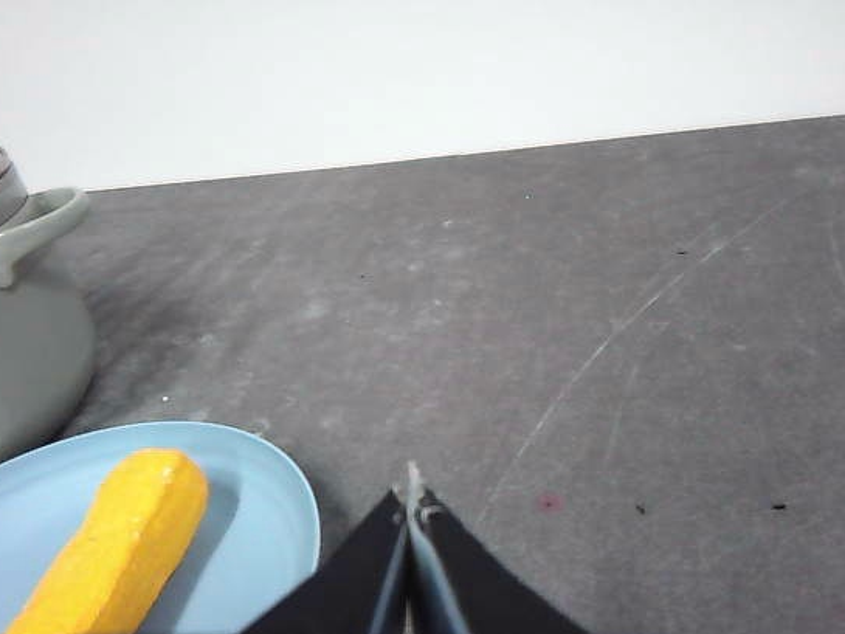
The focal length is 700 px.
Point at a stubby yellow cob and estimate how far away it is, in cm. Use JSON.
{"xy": [96, 592], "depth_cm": 24.0}
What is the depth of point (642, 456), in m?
0.312
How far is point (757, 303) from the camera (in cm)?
40.3
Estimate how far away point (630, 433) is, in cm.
32.5
